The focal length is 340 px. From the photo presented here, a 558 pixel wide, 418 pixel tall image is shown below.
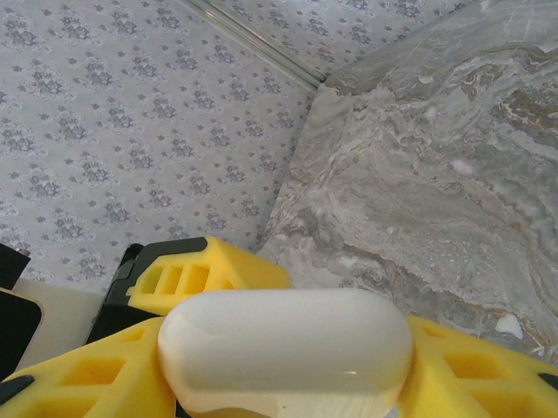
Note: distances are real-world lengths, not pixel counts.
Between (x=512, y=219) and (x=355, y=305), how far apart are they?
32.1 cm

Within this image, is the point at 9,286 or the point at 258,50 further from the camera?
the point at 258,50

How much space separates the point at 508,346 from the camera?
11.10 inches

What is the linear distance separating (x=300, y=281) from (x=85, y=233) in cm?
41.8

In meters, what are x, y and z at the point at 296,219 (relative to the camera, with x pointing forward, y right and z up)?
(0.660, 0.031, -0.020)

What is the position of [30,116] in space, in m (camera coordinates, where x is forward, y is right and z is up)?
(0.599, -0.443, 0.166)

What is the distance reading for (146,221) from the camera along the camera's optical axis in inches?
27.37

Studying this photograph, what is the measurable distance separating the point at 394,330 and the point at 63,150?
711 millimetres

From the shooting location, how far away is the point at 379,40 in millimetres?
651

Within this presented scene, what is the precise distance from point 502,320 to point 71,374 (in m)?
0.333

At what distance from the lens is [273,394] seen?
0.224 ft

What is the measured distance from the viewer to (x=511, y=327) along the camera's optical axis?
0.285 m

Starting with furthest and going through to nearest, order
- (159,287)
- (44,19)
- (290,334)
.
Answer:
(44,19) > (159,287) > (290,334)

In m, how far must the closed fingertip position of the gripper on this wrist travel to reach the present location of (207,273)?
0.034

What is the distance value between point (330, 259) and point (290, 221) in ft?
0.559

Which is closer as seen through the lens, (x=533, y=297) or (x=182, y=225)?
(x=533, y=297)

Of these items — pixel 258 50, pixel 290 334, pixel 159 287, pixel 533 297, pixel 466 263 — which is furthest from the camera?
pixel 258 50

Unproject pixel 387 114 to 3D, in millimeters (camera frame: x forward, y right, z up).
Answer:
(544, 172, 152)

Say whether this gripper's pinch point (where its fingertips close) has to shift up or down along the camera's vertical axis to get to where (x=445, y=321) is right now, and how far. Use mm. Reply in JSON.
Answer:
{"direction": "down", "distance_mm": 76}

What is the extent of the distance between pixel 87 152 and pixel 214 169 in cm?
24.8

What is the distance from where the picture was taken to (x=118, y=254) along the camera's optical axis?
67.2 cm

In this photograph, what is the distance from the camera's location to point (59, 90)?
0.617m

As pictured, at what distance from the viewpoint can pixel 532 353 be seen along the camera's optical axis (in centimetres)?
26.7

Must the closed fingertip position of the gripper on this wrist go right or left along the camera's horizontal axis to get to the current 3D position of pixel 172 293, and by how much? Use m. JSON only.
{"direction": "left", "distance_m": 0.038}

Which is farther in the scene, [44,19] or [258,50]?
[258,50]

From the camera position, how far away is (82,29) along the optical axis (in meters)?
0.628

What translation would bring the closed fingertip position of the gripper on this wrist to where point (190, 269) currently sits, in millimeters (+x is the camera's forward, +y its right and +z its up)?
(20, -31, 15)
